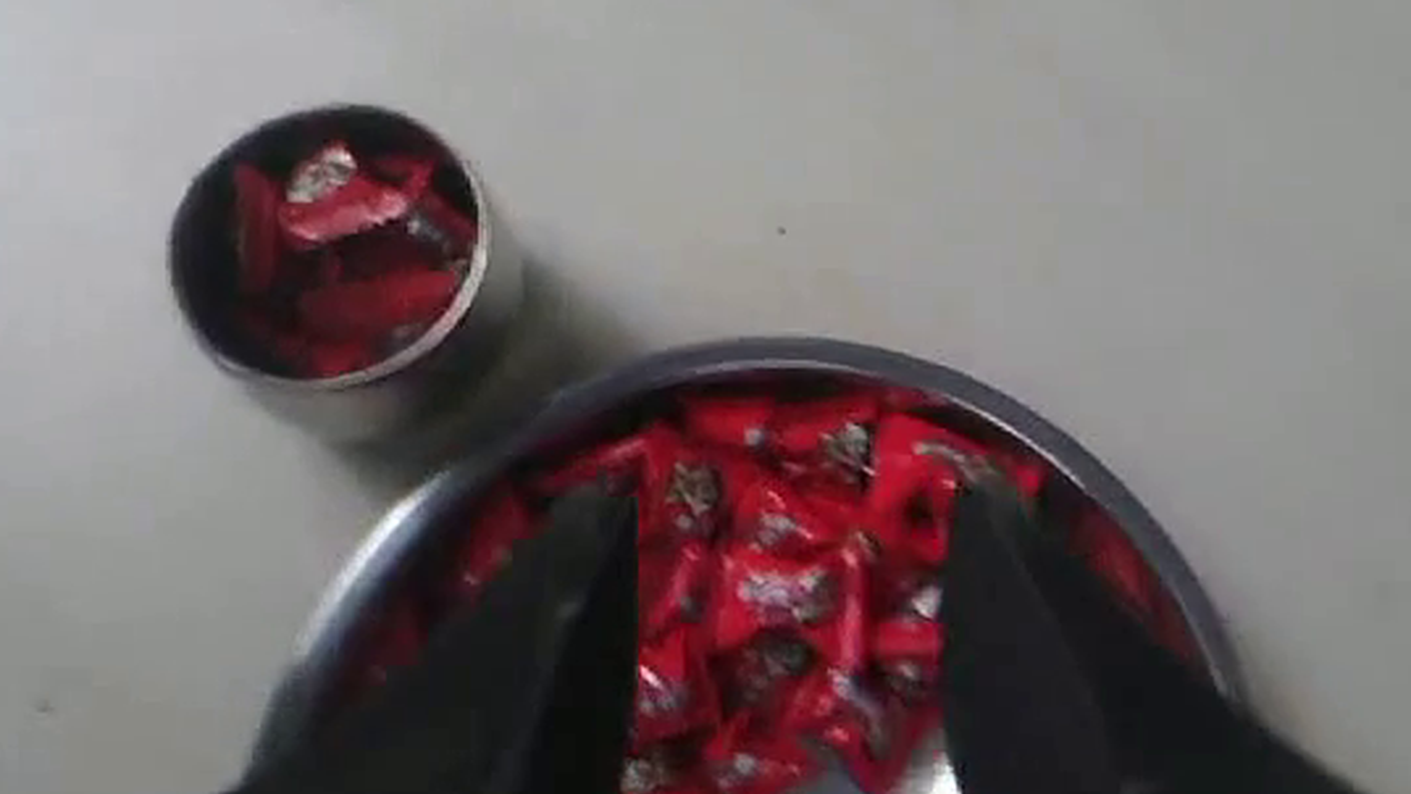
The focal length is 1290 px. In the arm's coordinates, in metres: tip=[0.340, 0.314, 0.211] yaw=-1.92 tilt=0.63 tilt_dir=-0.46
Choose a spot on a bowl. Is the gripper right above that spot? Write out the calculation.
Bowl: pixel (382, 398)
Spot straight below the gripper: (715, 584)
Gap right in the picture ≈ -0.076 m
Gap up in the picture ≈ 0.039 m
Picture right, in the arm's axes = (cos(yaw), sin(yaw)) = (cos(-1.92), sin(-1.92)) = (-0.342, -0.940)
Picture up, in the arm's axes = (-sin(yaw), cos(yaw)) = (0.940, -0.342)
Move = gap right × picture right + gap up × picture up = -0.076 × (-0.342, -0.940) + 0.039 × (0.940, -0.342) = (0.063, 0.058) m
New position = tip + move = (0.340, 0.314) + (0.063, 0.058) = (0.403, 0.372) m
Length of the move = √(0.063² + 0.058²) = 0.086 m
Lined up (within 0.02 m)? 0.086 ≥ 0.02, so no
